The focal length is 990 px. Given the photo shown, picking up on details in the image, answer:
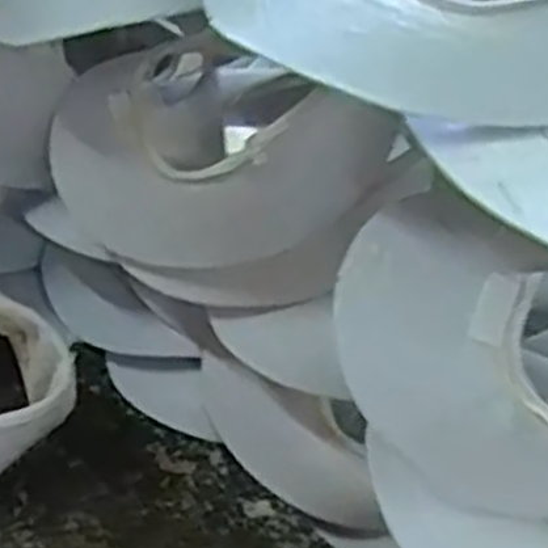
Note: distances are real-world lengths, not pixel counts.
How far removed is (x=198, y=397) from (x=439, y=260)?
0.173 metres

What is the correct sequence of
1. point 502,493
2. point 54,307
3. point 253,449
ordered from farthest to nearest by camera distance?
point 54,307
point 253,449
point 502,493

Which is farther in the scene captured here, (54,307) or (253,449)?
(54,307)

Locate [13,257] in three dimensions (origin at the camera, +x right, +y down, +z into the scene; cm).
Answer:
(-13.9, -0.9, 51.7)

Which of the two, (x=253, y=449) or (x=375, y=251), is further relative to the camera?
(x=253, y=449)

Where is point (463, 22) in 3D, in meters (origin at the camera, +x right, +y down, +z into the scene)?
(0.063, -0.084, 0.338)

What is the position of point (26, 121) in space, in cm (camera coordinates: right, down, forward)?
(-12.1, -7.5, 47.5)

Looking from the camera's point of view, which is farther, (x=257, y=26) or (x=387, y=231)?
(x=387, y=231)

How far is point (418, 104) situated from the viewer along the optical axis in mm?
335

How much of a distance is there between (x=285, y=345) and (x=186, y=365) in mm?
77

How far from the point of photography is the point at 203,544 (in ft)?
1.418

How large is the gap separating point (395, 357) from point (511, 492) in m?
0.063

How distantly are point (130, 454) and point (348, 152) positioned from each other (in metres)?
0.184

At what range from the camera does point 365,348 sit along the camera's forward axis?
35.1 centimetres

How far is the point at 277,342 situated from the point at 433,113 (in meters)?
0.136

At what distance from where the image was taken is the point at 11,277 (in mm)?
521

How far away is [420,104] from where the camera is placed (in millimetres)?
335

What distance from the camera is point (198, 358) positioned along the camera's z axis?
486 mm

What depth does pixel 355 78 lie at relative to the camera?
322 mm

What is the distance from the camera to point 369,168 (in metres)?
0.389

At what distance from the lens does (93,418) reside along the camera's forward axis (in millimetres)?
477

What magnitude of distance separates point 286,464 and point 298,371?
0.196ft

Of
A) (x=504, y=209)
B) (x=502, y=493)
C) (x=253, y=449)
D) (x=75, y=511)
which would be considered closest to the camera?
(x=504, y=209)
